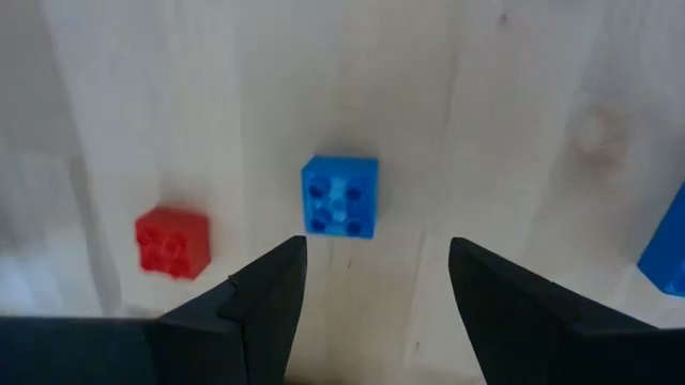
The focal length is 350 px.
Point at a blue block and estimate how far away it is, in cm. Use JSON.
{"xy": [338, 178], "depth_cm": 14.5}
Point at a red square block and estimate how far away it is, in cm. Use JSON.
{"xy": [172, 229], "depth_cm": 18.0}
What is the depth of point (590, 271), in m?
0.166
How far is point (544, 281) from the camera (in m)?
0.076
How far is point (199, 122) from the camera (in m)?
0.168
